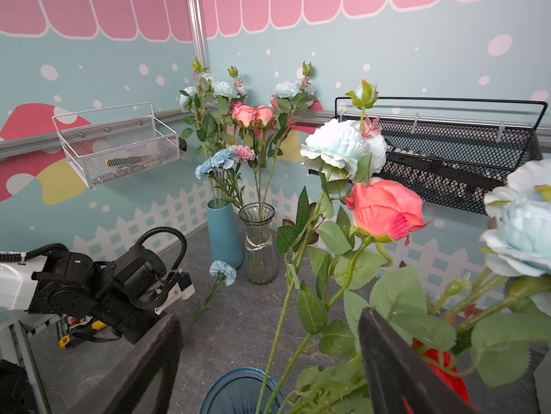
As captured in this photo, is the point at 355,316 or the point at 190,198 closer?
the point at 355,316

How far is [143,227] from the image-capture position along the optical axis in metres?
0.821

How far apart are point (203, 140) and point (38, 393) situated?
2.077ft

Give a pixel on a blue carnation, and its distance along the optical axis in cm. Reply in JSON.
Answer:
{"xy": [223, 272], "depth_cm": 64.7}

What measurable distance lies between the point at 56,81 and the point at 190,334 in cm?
66.6

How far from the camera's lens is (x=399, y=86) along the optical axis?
0.541 metres

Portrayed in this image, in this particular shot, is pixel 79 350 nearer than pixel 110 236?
Yes

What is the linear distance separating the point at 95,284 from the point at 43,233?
407 mm

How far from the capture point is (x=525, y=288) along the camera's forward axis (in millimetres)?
150

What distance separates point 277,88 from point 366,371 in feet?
1.952

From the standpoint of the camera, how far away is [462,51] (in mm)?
463

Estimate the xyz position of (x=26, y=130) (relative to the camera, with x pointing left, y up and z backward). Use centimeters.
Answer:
(58.7, 16.8, -51.3)

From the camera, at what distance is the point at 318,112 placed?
65.8 cm

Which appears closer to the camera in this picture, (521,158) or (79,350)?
(521,158)

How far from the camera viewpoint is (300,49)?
2.088 feet

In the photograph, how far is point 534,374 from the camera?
0.513m

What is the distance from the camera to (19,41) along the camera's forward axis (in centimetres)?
47.0

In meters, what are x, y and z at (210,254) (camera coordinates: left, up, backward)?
(0.233, -0.153, -0.814)
